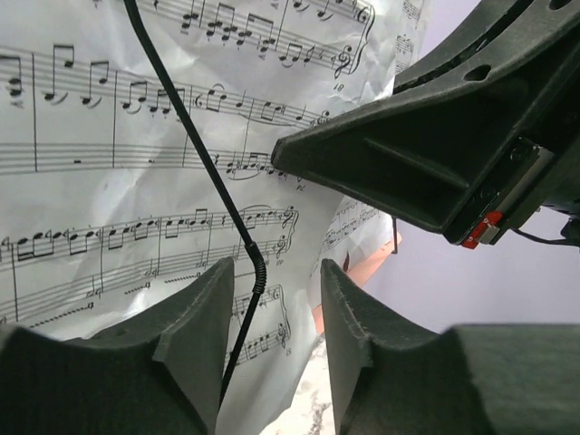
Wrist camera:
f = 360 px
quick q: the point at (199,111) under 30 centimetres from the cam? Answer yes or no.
Yes.
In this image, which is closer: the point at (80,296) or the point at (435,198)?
The point at (80,296).
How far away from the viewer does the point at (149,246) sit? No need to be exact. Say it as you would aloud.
Thirteen centimetres.
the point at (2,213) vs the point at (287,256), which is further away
The point at (287,256).
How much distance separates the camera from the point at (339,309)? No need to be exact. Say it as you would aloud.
Nine centimetres.
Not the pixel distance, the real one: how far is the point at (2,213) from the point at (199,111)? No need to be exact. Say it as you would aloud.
Six centimetres.
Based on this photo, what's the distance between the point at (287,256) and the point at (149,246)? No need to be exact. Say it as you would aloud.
Eight centimetres.
